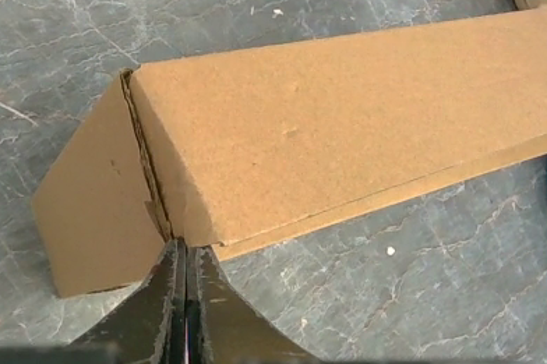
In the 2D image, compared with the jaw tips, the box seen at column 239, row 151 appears higher.
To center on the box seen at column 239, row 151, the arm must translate right.
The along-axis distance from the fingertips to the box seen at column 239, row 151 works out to 2.3 cm.
